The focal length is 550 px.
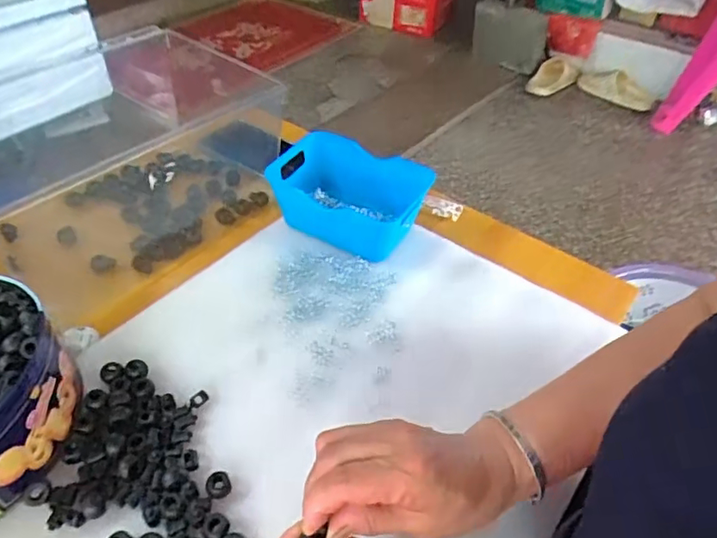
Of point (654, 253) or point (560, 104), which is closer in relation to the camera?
point (654, 253)

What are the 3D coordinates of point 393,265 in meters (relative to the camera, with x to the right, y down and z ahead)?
(0.035, -0.004, 0.551)

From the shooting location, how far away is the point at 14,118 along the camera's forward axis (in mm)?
1236

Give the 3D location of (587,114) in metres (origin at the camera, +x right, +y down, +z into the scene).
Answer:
(0.738, -0.499, 1.767)

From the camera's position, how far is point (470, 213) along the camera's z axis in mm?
631

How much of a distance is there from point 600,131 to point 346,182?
4.663ft

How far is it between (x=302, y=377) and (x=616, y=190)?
4.391 ft

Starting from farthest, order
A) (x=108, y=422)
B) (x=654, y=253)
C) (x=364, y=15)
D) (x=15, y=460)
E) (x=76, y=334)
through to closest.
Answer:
(x=364, y=15) > (x=654, y=253) > (x=76, y=334) > (x=108, y=422) > (x=15, y=460)

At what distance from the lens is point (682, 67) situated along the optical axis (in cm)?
175.2

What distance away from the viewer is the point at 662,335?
37.5 centimetres

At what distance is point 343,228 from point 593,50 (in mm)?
1733

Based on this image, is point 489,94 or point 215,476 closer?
point 215,476

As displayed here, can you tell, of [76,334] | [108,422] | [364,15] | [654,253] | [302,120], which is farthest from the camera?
[364,15]

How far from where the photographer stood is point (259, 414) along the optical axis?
429 mm

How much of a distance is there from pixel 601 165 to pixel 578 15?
0.606m

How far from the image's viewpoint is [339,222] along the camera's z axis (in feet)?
1.738

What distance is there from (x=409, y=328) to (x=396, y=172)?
0.559 ft

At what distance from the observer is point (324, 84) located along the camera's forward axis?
1397mm

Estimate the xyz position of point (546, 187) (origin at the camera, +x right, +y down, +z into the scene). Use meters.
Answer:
(0.506, -0.219, 1.472)

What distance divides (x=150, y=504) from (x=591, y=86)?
1.922 meters

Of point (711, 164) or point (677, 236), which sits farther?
point (711, 164)

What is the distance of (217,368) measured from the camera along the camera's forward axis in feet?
1.487

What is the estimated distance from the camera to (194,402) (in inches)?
16.88
